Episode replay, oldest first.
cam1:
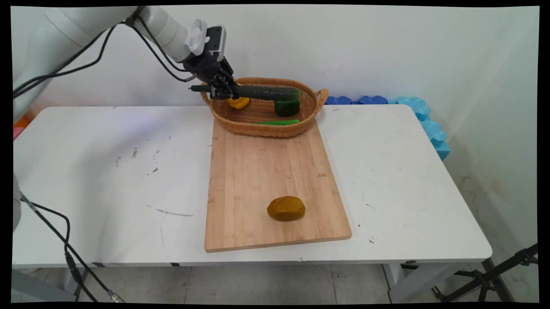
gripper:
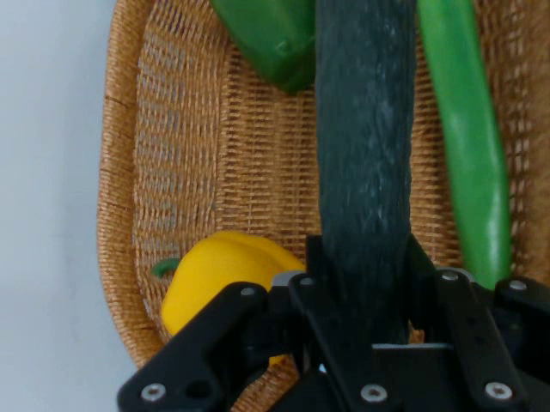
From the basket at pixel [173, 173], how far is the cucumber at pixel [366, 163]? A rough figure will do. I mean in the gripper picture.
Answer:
Looks like 24 cm.
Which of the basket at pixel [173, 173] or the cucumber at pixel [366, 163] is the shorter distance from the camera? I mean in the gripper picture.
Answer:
The cucumber is nearer.
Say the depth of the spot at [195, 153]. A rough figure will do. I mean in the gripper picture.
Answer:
The camera is 37 cm from the spot at [195, 153].
